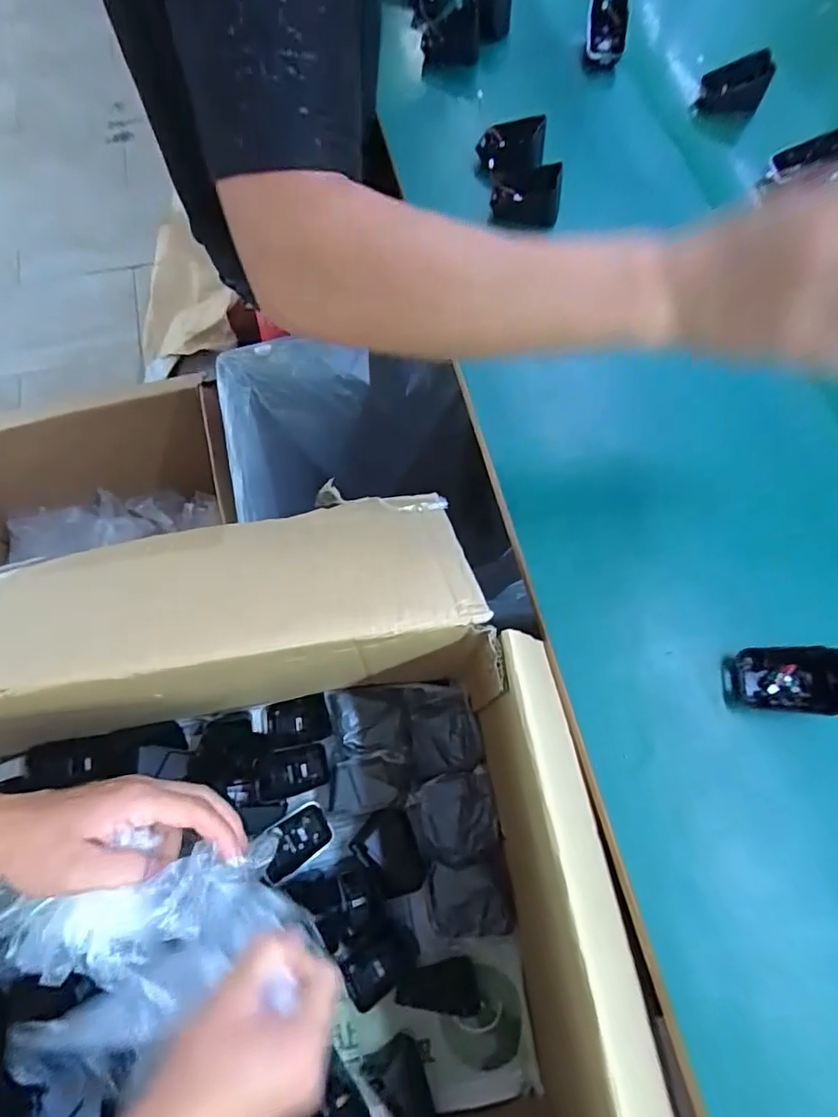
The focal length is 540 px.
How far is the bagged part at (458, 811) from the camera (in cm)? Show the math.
Opposite edges: (439, 776), (468, 864)
Actual size ≈ 8.4 cm
Size in pixels = √((468 − 439)² + (864 − 776)²) = 93 px
Distance from the camera = focal length × actual size / size in pixels = 540 × 8.4 / 93 = 48.8 cm
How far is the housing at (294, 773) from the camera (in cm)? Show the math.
Opposite edges: (258, 778), (329, 767)
Actual size ≈ 7.0 cm
Size in pixels = √((329 − 258)² + (778 − 767)²) = 72 px
Distance from the camera = focal length × actual size / size in pixels = 540 × 7.0 / 72 = 52.5 cm
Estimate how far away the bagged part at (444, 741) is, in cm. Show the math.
Opposite edges: (417, 686), (417, 785)
Actual size ≈ 9.3 cm
Size in pixels = 785 − 686 = 99 px
Distance from the camera = focal length × actual size / size in pixels = 540 × 9.3 / 99 = 50.7 cm
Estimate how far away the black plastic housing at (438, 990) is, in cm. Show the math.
Opposite edges: (396, 990), (480, 990)
Actual size ≈ 7.3 cm
Size in pixels = 480 − 396 = 84 px
Distance from the camera = focal length × actual size / size in pixels = 540 × 7.3 / 84 = 46.9 cm
